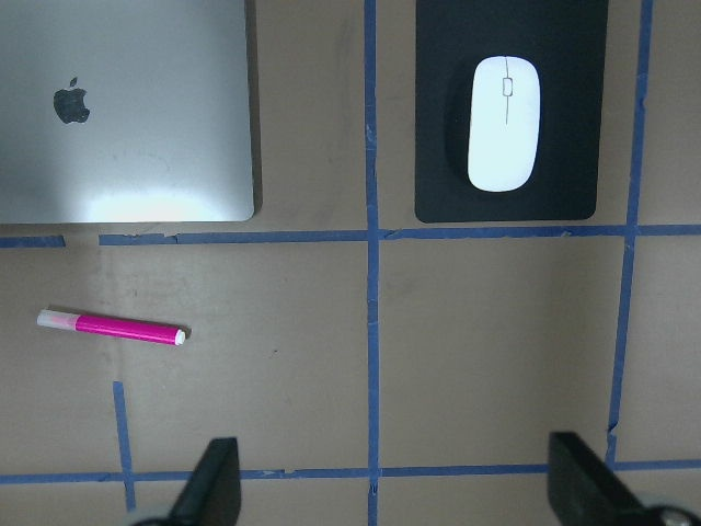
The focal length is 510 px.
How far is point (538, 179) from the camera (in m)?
0.46
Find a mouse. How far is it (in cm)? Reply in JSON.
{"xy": [505, 109], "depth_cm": 42.3}
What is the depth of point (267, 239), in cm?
46.4
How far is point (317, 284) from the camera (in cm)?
47.3
